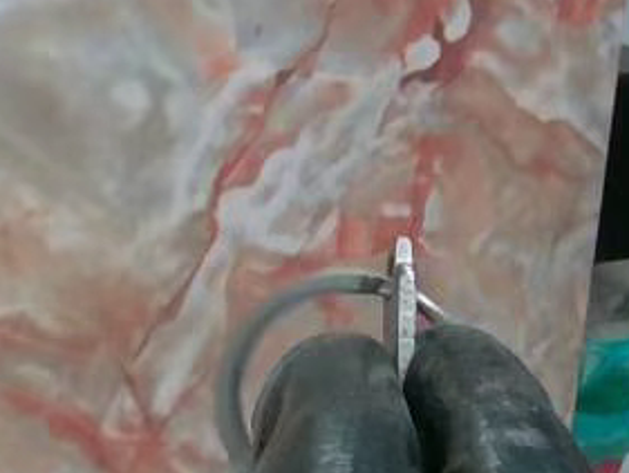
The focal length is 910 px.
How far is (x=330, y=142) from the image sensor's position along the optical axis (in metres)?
0.628

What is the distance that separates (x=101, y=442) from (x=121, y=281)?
0.410ft

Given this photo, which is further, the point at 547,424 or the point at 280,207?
the point at 280,207

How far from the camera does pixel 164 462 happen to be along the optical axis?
2.173ft

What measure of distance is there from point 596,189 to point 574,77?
0.096 metres

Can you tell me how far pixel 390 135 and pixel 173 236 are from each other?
16.8 centimetres

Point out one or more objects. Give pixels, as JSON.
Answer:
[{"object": "key ring", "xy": [285, 319]}]

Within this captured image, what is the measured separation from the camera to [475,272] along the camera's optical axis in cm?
70.6

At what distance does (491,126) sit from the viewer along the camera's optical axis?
2.201ft

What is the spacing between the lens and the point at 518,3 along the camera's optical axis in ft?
2.126

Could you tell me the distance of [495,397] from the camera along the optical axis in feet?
0.243

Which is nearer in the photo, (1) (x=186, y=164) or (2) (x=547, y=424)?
(2) (x=547, y=424)

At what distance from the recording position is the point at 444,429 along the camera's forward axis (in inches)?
2.83

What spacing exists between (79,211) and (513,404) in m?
0.538

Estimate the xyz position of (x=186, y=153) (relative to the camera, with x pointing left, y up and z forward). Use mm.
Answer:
(84, 54, 596)

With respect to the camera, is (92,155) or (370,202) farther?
(370,202)

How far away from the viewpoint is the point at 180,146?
1.945ft

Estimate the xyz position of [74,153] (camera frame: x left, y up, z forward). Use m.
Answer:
(0.150, 0.051, 0.572)
